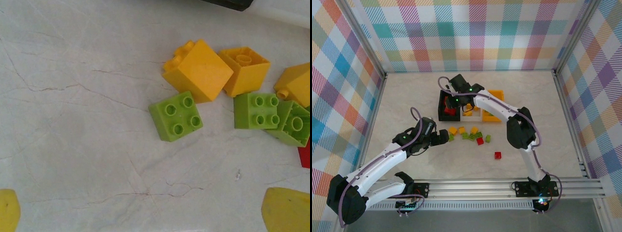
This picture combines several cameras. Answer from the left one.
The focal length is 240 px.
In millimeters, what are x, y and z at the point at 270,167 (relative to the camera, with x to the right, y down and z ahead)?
(112, 50, 245)

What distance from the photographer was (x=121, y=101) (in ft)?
0.64

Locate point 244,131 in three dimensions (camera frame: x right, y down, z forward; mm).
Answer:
(84, 15, 236)

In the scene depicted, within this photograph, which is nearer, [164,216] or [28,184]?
[28,184]

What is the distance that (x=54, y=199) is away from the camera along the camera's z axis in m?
0.17

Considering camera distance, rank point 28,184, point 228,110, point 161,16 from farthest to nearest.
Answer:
point 228,110 → point 161,16 → point 28,184

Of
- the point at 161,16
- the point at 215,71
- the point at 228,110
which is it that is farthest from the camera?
the point at 228,110

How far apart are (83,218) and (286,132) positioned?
0.611 ft

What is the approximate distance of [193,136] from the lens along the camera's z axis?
21.7 centimetres

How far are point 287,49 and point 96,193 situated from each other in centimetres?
23.4

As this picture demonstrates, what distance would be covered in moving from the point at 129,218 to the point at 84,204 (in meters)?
0.04

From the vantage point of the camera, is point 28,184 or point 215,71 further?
point 215,71

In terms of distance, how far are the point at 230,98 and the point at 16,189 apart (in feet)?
0.63

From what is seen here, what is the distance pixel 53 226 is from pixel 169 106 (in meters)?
0.12

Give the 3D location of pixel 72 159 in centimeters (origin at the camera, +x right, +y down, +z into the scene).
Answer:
(-6.2, 3.3, 18.0)

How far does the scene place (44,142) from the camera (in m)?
0.17

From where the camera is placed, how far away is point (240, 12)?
0.24m

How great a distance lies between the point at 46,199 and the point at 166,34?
0.16m

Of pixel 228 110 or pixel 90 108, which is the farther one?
pixel 228 110

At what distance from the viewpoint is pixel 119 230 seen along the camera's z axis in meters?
0.19

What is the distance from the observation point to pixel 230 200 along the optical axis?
0.23 metres

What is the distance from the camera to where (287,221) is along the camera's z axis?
0.08 m

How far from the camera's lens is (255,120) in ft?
0.69
